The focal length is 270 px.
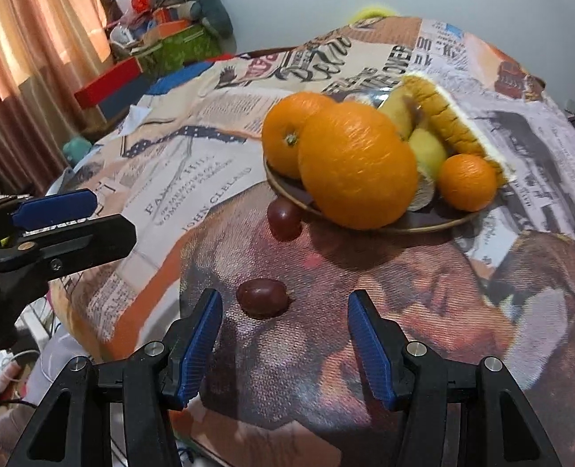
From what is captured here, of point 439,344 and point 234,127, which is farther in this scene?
point 234,127

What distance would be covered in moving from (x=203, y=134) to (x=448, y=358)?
273 millimetres

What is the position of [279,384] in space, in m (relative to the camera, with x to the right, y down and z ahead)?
(-0.003, 0.068, 0.111)

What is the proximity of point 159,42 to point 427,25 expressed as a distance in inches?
53.16

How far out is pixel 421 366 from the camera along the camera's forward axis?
0.220 feet

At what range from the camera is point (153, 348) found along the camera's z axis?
0.075 meters

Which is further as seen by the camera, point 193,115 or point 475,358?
point 193,115

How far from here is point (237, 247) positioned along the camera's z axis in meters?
0.168

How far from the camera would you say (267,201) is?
0.191 meters

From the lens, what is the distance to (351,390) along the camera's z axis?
10.3cm

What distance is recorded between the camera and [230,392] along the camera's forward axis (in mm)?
111

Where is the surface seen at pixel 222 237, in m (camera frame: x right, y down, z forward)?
(-0.042, 0.003, 0.174)

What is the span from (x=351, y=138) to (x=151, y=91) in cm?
103.3

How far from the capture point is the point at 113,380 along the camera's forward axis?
63mm

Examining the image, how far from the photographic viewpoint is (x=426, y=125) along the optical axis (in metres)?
0.171

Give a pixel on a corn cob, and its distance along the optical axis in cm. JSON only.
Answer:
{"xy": [451, 113], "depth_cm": 14.0}

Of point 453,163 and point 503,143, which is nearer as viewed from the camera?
point 453,163

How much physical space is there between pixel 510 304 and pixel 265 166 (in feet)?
0.629

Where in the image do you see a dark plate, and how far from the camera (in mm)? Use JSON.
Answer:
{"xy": [433, 225], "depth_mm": 141}

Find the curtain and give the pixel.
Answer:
(16, 37)
